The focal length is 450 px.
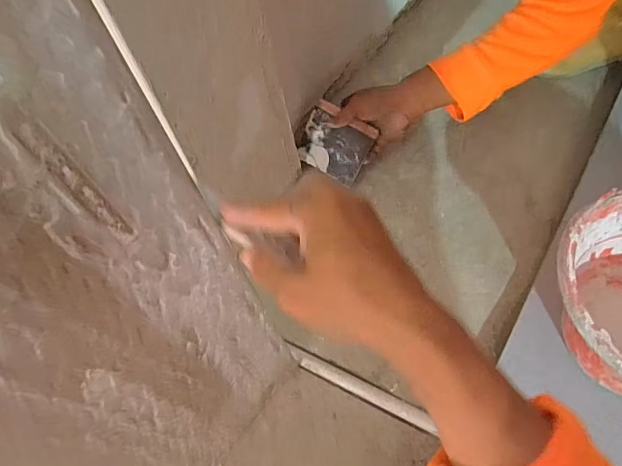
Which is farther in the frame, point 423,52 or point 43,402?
point 423,52

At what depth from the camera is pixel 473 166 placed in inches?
30.04

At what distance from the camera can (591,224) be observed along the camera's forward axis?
1.671 feet

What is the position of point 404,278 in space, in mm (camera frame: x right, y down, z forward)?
(50, 25, 239)

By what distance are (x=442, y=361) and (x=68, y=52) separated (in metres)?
0.21

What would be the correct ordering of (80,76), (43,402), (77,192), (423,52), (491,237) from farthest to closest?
(423,52)
(491,237)
(43,402)
(77,192)
(80,76)

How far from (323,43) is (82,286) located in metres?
0.63

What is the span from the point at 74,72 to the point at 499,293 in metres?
0.60

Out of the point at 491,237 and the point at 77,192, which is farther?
the point at 491,237

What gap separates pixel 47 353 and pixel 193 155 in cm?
31.3

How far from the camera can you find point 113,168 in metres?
0.22

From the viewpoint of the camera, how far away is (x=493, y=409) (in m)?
0.22

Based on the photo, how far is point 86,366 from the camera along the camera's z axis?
280 millimetres

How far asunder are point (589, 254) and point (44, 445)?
583 mm

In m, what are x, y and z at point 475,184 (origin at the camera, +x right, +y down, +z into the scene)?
(0.278, -0.081, 0.745)

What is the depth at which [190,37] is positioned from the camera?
44.9cm

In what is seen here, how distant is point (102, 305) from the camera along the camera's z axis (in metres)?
0.26

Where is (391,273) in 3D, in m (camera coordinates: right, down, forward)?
(0.043, 0.022, 0.238)

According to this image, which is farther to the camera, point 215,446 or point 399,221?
point 399,221

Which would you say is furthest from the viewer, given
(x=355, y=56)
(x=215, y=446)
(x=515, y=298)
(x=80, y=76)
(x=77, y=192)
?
(x=355, y=56)

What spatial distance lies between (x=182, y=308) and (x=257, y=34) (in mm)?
346

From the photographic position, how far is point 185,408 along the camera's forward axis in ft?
1.36

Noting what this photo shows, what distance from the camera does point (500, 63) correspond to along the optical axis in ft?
2.05
